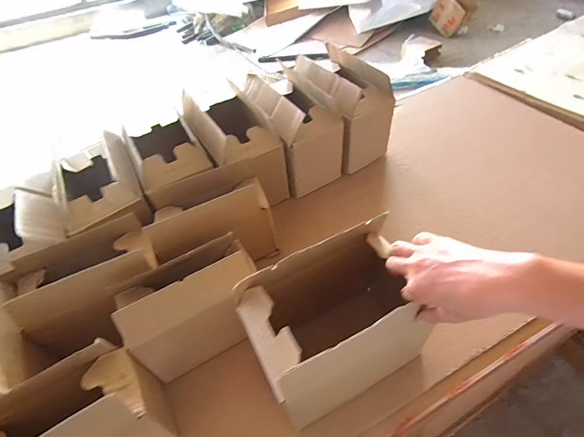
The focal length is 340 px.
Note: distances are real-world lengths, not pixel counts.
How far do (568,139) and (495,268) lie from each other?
846mm

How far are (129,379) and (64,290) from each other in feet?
0.60

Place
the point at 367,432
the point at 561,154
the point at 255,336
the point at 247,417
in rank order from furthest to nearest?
the point at 561,154
the point at 247,417
the point at 367,432
the point at 255,336

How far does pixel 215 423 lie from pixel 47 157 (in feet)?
7.13

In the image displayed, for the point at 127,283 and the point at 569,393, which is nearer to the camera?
the point at 127,283

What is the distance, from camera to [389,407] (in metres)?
0.48

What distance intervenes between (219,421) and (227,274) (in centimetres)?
27.6

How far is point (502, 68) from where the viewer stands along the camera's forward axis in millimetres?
1064

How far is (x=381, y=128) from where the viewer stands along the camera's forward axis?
30.66 inches

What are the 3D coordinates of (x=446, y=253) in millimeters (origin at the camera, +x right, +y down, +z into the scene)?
(151, 34, 330)

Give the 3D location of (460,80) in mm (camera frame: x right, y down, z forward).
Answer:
(530, -435, 1056)

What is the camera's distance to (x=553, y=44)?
1.10 m

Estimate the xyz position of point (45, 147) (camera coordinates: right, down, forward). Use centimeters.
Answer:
(-149.1, -42.8, 203.5)

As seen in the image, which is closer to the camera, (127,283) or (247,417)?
(127,283)

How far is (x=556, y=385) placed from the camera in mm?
1128

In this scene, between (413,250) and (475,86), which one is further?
(475,86)

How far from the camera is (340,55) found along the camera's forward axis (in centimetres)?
80.9

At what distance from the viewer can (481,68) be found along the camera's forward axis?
1095 mm

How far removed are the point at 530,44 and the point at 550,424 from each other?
4.117ft

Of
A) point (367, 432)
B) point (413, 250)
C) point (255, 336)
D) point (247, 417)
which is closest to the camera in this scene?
point (413, 250)

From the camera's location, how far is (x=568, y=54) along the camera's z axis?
3.417 ft

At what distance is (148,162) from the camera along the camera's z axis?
61.5 centimetres

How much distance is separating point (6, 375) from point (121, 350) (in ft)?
0.43
